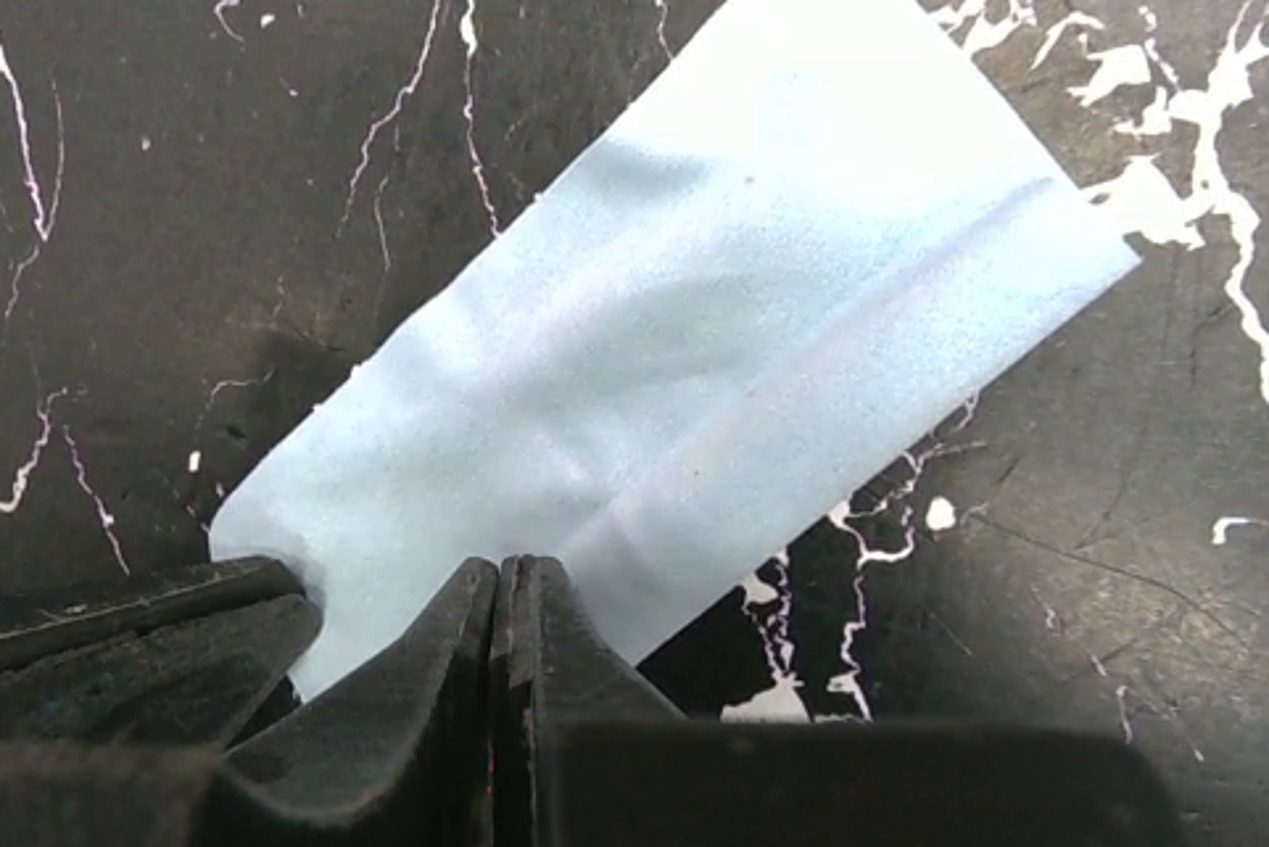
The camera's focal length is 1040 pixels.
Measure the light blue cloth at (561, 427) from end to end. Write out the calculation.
Physical size ≈ 12.7 cm
Endpoints: (326, 617), (988, 86)
Apparent size = sqrt((988 - 326)^2 + (617 - 86)^2) = 849 px
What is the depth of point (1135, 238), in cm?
13.0
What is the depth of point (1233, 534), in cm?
13.4
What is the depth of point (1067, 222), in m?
0.131
